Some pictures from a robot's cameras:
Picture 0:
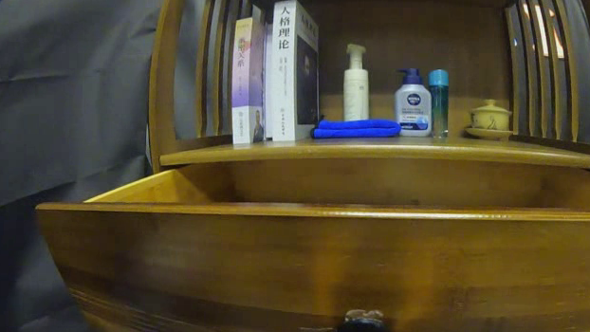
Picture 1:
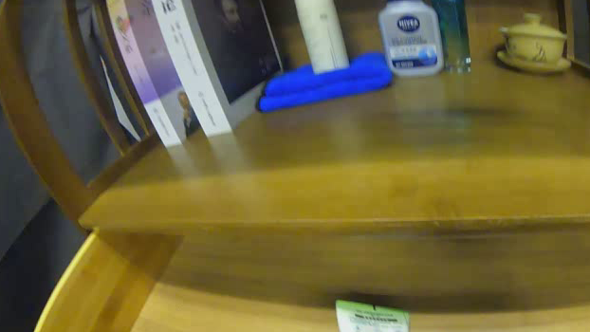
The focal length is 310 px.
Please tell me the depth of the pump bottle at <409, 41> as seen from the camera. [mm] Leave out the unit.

284

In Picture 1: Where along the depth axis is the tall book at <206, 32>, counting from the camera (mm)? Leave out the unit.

271

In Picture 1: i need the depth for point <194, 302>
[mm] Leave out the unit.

260

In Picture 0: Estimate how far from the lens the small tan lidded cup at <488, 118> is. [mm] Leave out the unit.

452

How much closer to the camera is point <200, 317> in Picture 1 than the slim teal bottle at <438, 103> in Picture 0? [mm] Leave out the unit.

252

